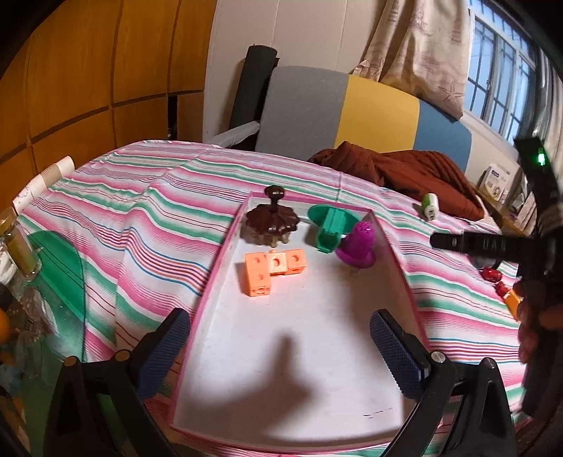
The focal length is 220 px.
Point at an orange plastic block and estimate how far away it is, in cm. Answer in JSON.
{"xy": [259, 280], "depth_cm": 20.0}
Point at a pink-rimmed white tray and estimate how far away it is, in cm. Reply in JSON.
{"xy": [284, 372], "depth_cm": 15.0}
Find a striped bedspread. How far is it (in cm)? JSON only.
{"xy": [147, 213], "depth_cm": 26.8}
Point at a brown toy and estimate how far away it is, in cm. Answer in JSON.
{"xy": [272, 223], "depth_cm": 24.5}
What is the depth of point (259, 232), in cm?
24.3
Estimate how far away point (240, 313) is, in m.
0.19
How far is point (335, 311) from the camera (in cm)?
19.9
